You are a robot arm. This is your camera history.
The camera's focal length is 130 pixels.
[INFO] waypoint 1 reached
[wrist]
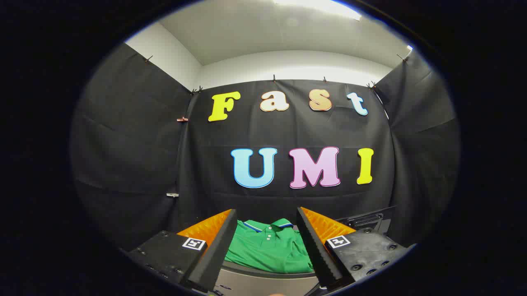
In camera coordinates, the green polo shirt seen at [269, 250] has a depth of 21.7cm.
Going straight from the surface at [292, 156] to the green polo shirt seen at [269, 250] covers 74.0cm.
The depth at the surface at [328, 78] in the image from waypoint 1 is 108.0cm.
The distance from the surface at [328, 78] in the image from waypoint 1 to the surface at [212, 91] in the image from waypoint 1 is 117.2cm.
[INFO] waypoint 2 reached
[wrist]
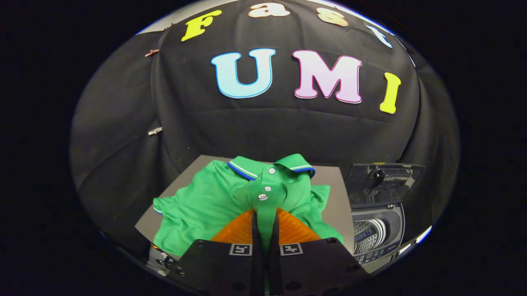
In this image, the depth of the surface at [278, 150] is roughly 78.3cm.
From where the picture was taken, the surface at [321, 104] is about 60.5cm away.
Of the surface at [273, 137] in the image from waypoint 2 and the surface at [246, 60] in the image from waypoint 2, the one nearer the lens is the surface at [246, 60] in the image from waypoint 2.
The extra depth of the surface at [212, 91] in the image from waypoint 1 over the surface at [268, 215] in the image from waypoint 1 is 26.6cm.
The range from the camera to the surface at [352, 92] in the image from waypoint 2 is 52.7cm.
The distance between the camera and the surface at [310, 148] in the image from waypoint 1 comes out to 90.5cm.
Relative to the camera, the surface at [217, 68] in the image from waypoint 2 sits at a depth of 52.3cm.
